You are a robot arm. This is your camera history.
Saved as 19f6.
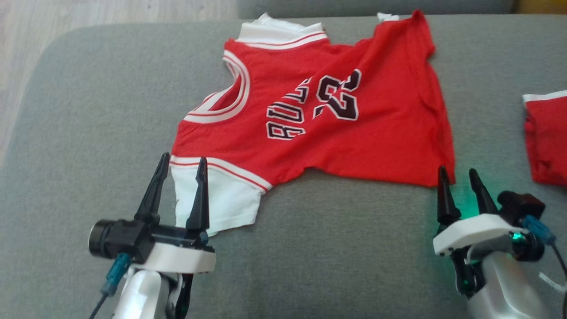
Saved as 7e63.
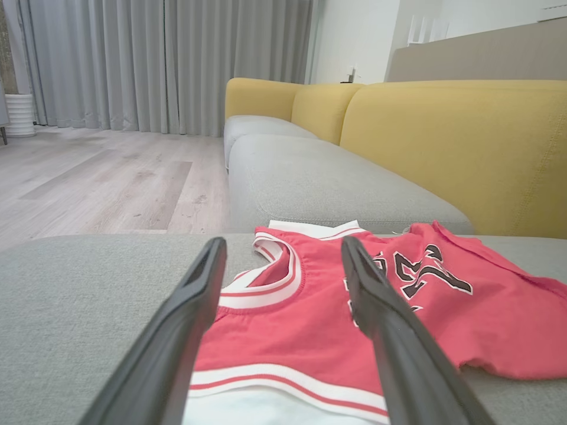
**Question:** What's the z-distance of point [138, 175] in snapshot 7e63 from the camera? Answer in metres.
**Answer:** 1.81 m.

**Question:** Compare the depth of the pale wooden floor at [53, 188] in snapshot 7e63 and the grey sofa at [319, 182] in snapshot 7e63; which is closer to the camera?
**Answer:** The grey sofa.

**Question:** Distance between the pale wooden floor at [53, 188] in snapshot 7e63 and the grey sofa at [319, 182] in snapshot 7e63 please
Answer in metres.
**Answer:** 1.48 m.

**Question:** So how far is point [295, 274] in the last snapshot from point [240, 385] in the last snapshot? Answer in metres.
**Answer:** 0.13 m.

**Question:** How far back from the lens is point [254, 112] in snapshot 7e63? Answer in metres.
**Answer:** 2.72 m.

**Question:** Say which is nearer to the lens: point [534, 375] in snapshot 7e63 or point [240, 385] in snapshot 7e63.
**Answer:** Point [240, 385] in snapshot 7e63.

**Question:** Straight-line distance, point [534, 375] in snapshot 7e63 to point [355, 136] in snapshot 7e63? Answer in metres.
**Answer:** 1.38 m.

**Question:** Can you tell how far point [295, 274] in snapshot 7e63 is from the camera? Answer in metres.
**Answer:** 0.29 m.

